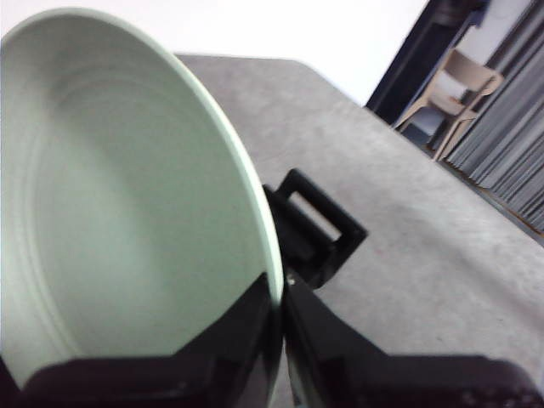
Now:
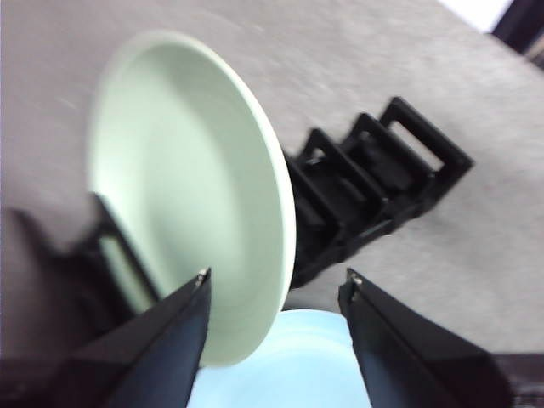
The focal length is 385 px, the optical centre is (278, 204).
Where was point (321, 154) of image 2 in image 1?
hidden
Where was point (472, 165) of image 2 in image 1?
[366, 234]
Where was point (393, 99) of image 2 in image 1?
[291, 170]
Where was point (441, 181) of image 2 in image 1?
[340, 250]
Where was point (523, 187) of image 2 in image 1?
[408, 249]
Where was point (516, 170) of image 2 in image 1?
[400, 233]
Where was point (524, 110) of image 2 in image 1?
[401, 178]
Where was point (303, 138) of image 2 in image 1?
hidden
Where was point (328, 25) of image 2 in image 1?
[225, 94]
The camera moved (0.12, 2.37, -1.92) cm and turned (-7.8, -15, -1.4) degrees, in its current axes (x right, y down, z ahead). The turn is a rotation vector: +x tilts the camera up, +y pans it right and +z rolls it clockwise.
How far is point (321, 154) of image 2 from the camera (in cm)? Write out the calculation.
Same point in image 1: hidden, so can't triangulate
Estimated depth ≈ 42.6 cm
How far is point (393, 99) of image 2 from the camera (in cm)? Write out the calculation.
Same point in image 1: (291, 170)
Lens distortion: small
Corrected for the turn = (291, 170) rotated by (7.8, 15, 1.4) degrees = (398, 115)
Shift in y = 115 - 99 = 16 px
Pixels from centre = 115 - 204 = -89 px
Depth = (focal length * move down - pixels from centre * move ahead) / shift = (385 * 2.37 - (-89) * (-1.92)) / 16 = (912.45 - 170.88) / 16 = 741.57 / 16 = 46.3 cm
